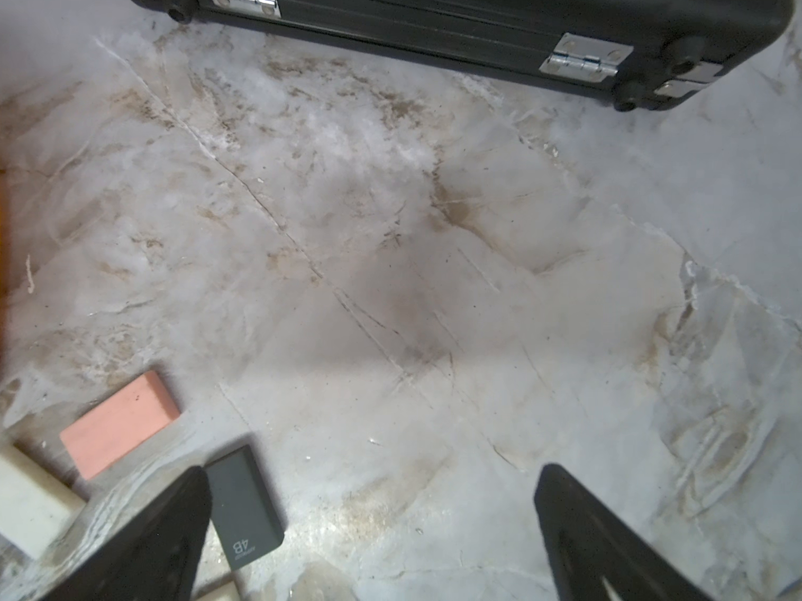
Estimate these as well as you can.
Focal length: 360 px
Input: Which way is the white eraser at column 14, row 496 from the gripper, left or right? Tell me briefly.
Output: Left.
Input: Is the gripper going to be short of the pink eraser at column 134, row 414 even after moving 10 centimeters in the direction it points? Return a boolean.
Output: False
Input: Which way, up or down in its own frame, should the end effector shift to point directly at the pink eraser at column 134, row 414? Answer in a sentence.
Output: You'd move down.
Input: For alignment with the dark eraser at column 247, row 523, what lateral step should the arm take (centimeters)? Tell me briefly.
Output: From here, 5.9 centimeters left.
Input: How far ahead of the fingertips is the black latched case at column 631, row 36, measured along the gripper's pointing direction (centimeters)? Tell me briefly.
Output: Approximately 11.8 centimeters.
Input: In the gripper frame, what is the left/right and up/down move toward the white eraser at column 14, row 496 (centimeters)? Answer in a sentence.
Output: Move 16.0 centimeters left and 6.2 centimeters down.
